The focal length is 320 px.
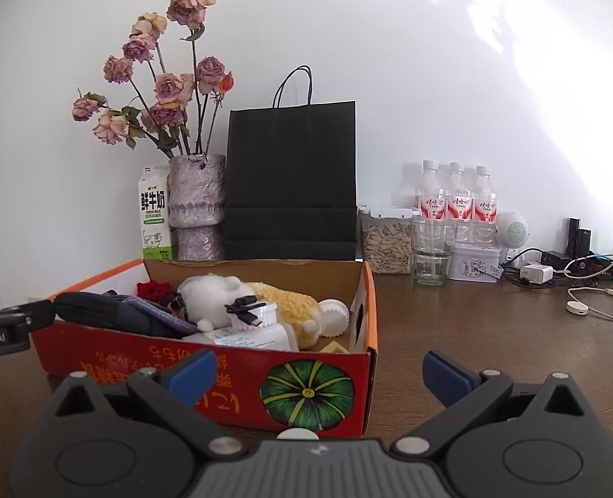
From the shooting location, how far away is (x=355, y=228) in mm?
575

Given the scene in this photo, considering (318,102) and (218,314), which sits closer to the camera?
(218,314)

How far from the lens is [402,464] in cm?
4.6

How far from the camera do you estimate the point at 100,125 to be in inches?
19.36

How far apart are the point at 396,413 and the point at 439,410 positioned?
3.5 cm

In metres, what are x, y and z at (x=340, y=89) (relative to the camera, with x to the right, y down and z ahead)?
(0.072, -0.355, 0.640)

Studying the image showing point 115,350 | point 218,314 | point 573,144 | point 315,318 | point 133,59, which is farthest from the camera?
point 573,144

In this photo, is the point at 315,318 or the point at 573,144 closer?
the point at 315,318

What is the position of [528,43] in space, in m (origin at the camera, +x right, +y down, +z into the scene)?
(0.554, -0.548, 0.537)

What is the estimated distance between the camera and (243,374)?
18.2cm

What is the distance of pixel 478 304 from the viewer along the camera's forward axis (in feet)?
1.392

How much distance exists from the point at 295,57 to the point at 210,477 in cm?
76.7

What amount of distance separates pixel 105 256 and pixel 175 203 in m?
0.389

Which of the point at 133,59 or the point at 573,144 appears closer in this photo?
the point at 133,59

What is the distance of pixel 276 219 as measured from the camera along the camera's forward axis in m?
0.601

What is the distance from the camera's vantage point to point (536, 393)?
0.061m

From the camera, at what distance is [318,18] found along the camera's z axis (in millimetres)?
611

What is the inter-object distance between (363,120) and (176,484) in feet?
2.305

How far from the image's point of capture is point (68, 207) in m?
0.796

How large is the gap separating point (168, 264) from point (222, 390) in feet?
0.952

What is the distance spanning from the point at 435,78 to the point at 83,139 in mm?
970

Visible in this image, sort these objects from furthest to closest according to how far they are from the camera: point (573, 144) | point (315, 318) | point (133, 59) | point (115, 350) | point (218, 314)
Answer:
point (573, 144), point (133, 59), point (315, 318), point (218, 314), point (115, 350)

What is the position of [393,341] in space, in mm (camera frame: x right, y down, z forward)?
(95, 100, 331)
